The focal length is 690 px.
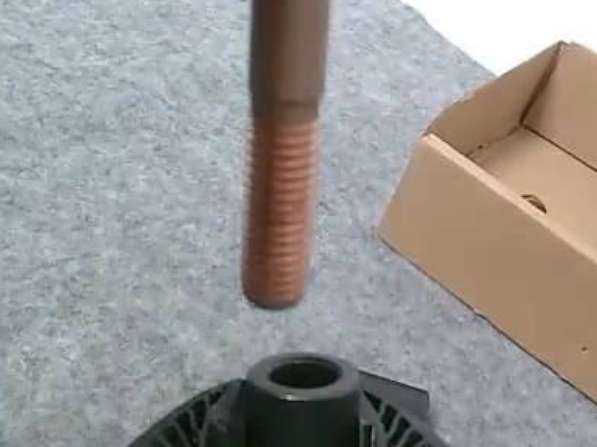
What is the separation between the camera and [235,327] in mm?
304

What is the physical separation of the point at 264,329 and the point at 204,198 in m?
0.08

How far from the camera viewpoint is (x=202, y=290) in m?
0.32

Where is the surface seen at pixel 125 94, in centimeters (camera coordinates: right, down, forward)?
(-9.4, -7.0, 39.5)

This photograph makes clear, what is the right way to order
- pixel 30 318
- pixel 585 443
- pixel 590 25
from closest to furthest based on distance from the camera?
pixel 30 318
pixel 585 443
pixel 590 25

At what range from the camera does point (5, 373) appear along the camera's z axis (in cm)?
26.5

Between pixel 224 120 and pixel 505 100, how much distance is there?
169 mm

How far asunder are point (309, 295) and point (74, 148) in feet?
0.45

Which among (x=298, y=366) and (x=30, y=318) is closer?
(x=298, y=366)

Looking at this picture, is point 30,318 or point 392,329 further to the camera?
point 392,329

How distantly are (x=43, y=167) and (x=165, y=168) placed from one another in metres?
0.06

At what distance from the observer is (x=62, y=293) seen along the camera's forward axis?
29.6 centimetres

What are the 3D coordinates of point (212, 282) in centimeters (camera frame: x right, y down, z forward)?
(-3.9, 2.7, 31.9)

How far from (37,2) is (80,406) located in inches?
10.76

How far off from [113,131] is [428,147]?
163 millimetres

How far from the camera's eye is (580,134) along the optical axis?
46.8cm

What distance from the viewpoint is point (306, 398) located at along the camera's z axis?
0.361 feet

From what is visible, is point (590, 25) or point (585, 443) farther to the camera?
point (590, 25)

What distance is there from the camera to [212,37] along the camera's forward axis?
0.46m

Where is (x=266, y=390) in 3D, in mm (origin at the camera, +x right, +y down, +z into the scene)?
(-5, 27, 113)

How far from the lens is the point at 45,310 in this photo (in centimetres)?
28.8

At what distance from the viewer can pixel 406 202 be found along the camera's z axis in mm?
347

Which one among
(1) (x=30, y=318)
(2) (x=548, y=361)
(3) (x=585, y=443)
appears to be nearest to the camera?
(1) (x=30, y=318)
